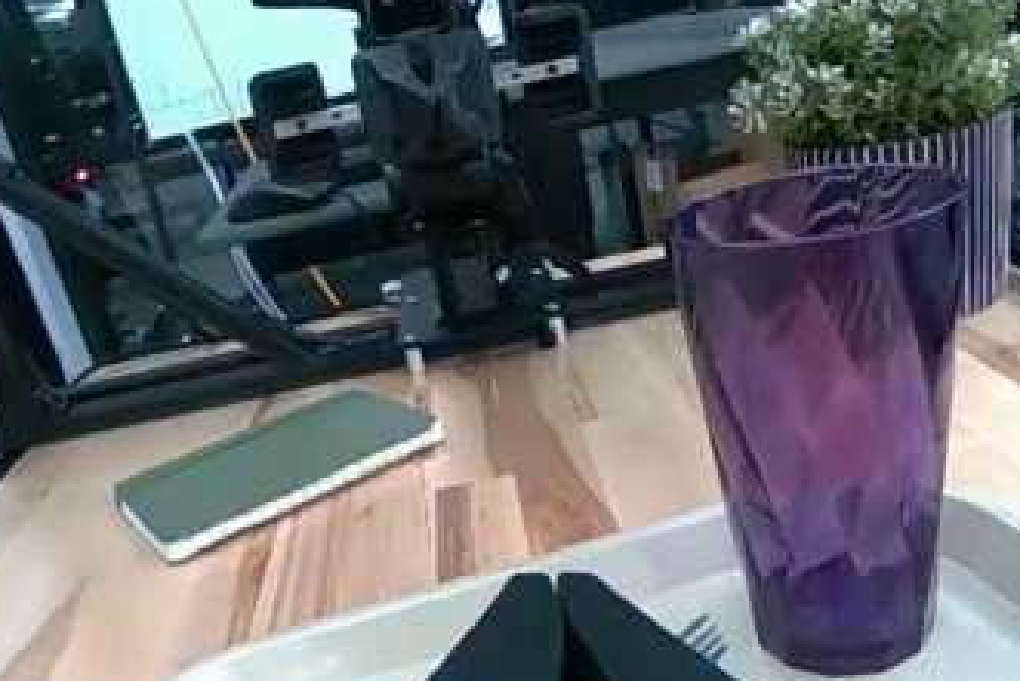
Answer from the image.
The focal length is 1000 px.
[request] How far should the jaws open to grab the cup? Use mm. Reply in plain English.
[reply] The estimated width of the cup is 75mm.
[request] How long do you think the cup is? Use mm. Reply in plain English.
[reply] Measured end to end, the cup is approximately 172mm.
